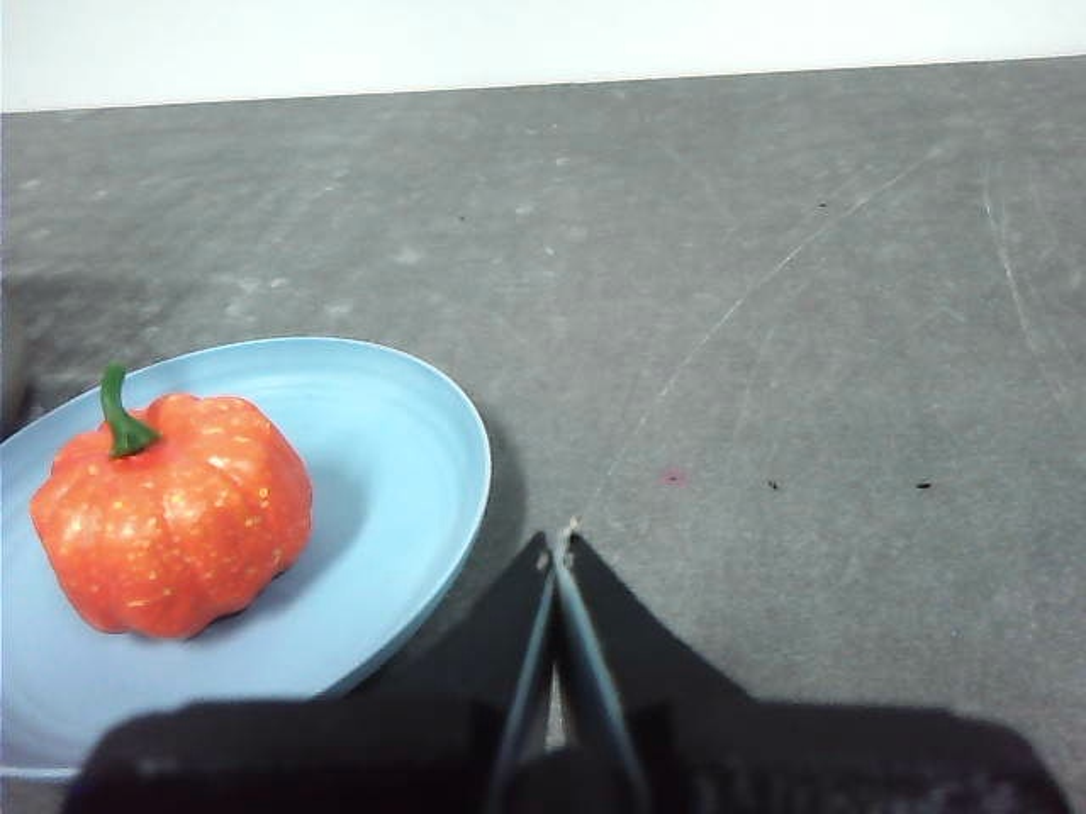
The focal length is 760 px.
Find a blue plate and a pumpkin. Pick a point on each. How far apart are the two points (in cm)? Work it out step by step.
Blue plate: pixel (399, 509), depth ~ 29.0 cm
Pumpkin: pixel (170, 509), depth ~ 22.6 cm
Offset in the image plane ~ 5.5 cm
Depth offset = 29.0 - 22.6 = 6.4 cm
Distance = sqrt(offset in the image plane**2 + depth offset**2) = sqrt(5.5**2 + 6.4**2) = 8.4 cm
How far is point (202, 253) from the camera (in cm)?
48.6
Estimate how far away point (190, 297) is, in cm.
43.9
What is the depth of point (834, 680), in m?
0.224
